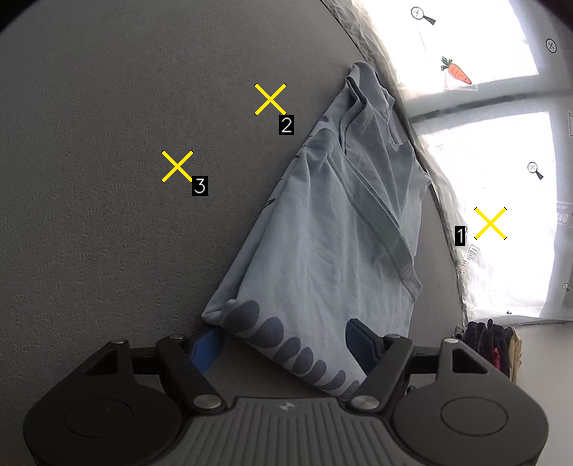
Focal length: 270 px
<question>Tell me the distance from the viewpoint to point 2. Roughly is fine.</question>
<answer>17 cm</answer>
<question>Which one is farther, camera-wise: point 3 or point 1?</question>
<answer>Point 1</answer>
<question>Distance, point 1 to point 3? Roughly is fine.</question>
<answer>78 cm</answer>
